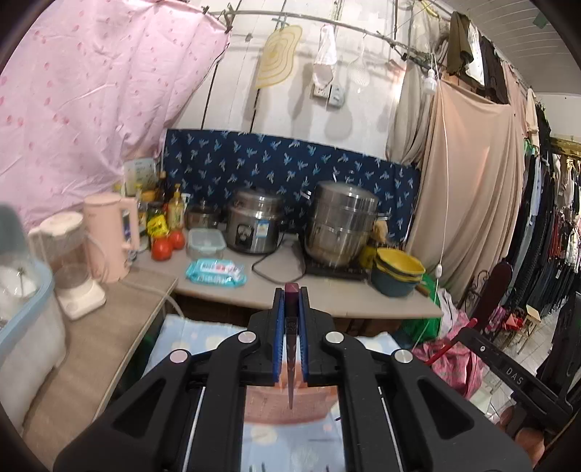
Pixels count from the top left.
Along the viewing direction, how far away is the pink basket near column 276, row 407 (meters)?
I'd say 0.291 m.
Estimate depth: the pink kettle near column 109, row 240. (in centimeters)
The depth is 46.6 cm.
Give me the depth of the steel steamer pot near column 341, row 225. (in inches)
Approximately 32.8 in.
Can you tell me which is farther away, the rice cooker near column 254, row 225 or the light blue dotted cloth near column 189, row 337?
The rice cooker is deeper.
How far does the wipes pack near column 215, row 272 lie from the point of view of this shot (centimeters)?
Estimated at 69.4 cm.
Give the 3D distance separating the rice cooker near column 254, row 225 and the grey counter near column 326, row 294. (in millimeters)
I get 389 mm.
